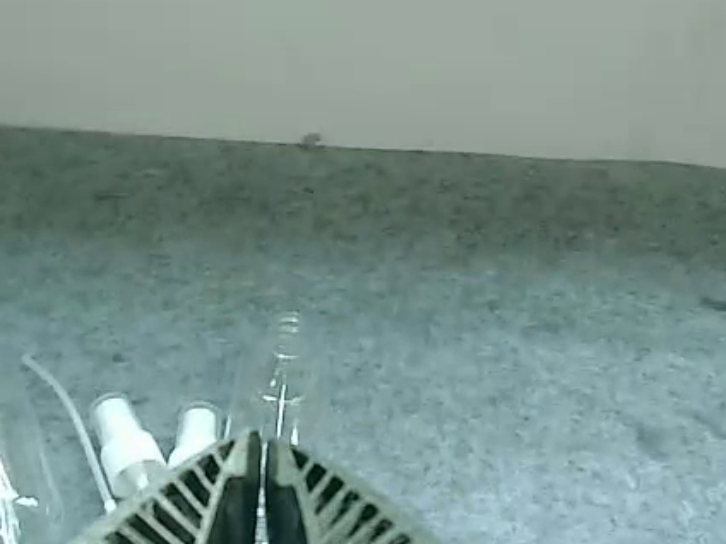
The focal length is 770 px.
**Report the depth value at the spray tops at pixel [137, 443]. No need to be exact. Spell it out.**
Two hundred ninety-five millimetres.

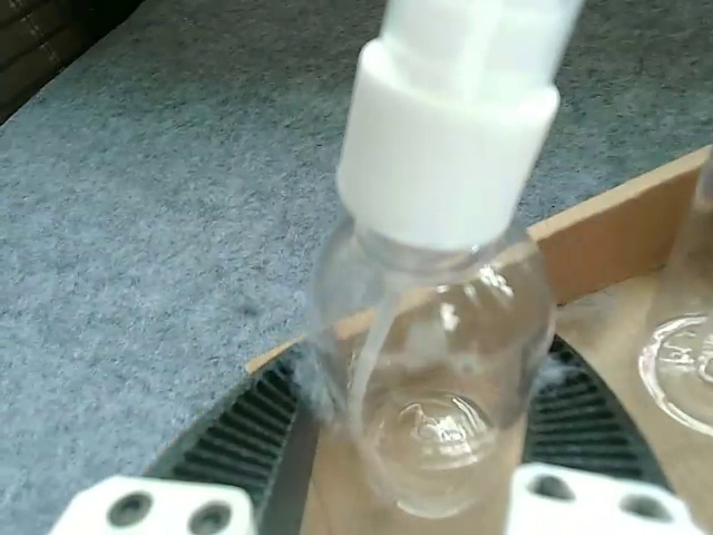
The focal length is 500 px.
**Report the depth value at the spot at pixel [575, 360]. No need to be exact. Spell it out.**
One hundred five millimetres.

